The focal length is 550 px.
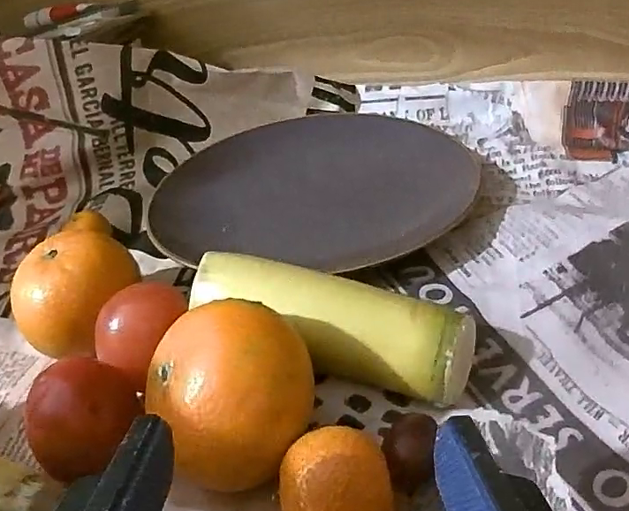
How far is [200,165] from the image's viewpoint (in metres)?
0.367

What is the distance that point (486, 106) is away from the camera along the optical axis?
39.9 centimetres

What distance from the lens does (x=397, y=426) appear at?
175mm

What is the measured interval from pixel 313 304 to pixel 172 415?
0.224 feet

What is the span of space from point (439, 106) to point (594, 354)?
0.260 m

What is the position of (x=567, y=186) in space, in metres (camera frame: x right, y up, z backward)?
(0.158, 0.045, -0.315)

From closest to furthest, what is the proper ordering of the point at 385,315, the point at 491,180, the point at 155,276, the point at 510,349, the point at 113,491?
1. the point at 113,491
2. the point at 385,315
3. the point at 510,349
4. the point at 155,276
5. the point at 491,180

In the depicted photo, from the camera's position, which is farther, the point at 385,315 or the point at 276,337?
the point at 385,315

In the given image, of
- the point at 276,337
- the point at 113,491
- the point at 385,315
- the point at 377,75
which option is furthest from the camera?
the point at 377,75

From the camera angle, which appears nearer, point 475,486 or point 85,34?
point 475,486

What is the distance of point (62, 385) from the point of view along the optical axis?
179 millimetres

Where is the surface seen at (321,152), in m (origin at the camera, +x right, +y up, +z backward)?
(0.005, 0.070, -0.368)

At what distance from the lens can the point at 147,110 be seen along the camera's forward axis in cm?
39.0

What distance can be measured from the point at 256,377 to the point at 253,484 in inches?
1.44

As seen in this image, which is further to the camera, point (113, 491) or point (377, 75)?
point (377, 75)

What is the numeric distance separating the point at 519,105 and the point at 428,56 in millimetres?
79

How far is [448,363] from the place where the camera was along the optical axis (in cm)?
18.4

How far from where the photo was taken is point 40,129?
38.2 centimetres

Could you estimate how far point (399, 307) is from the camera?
19.6cm

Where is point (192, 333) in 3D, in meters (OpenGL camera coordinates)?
(-0.039, -0.025, -0.169)

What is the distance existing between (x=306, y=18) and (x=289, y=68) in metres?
0.047

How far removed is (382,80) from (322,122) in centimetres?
7.3

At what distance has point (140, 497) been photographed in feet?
0.293
